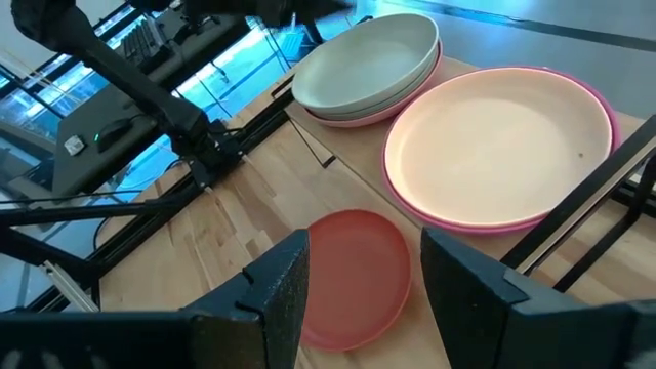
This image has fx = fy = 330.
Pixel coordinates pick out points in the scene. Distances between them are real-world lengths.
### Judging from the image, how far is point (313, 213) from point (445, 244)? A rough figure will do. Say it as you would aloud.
forty-nine centimetres

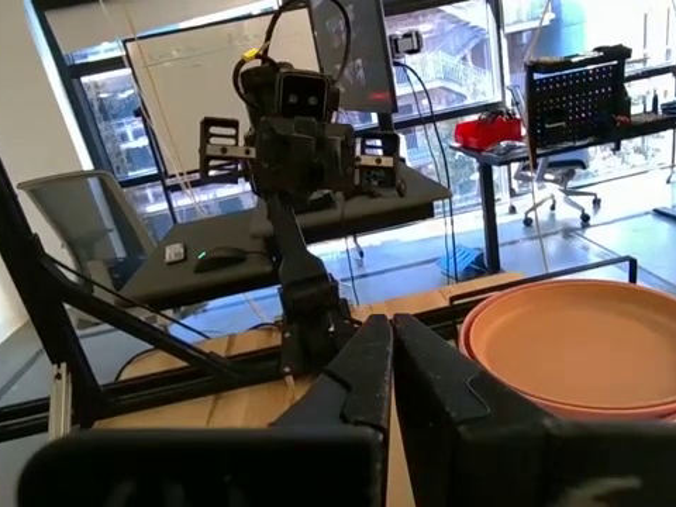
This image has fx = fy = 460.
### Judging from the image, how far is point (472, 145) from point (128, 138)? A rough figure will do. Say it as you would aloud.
two hundred thirty-nine centimetres

